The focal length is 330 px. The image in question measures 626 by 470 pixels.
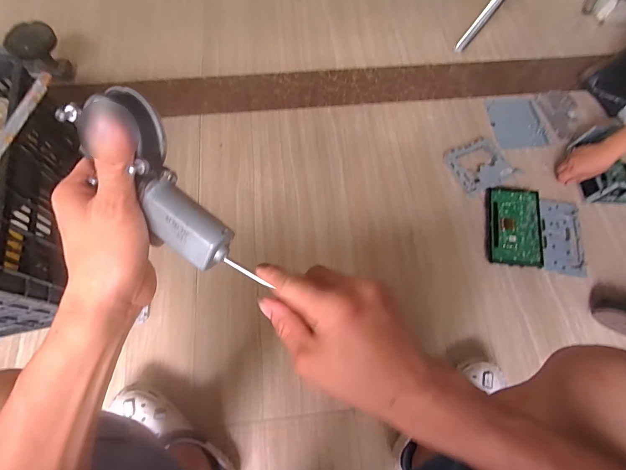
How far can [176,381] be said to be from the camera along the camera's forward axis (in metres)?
0.684

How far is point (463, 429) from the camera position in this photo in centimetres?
21.2

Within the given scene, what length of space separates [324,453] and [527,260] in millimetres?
602

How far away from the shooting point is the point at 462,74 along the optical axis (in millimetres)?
1005

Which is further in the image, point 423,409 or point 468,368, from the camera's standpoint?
point 468,368

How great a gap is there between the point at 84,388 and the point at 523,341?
2.683 ft

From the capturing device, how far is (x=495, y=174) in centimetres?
84.7

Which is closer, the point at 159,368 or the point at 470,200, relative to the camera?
the point at 159,368

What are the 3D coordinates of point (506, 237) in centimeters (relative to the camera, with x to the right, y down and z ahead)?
(46.0, 0.6, 79.0)

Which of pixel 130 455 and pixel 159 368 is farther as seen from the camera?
pixel 159 368

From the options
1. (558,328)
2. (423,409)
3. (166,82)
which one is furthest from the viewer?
(166,82)

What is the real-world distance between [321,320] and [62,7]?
1.488 metres

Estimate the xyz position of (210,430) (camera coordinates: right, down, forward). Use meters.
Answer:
(-0.201, 0.384, 0.655)

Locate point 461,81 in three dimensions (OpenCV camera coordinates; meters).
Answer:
(0.443, -0.459, 0.995)

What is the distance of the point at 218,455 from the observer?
612 millimetres

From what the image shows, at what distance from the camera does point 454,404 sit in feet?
0.717

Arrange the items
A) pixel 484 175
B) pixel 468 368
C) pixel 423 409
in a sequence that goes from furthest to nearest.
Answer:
pixel 484 175, pixel 468 368, pixel 423 409

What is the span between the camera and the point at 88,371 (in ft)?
0.752

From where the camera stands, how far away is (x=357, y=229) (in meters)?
0.832

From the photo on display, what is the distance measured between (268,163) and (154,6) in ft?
2.345

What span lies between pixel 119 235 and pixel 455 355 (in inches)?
27.25

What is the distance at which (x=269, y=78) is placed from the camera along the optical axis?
3.266ft

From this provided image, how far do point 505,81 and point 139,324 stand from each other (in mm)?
1212
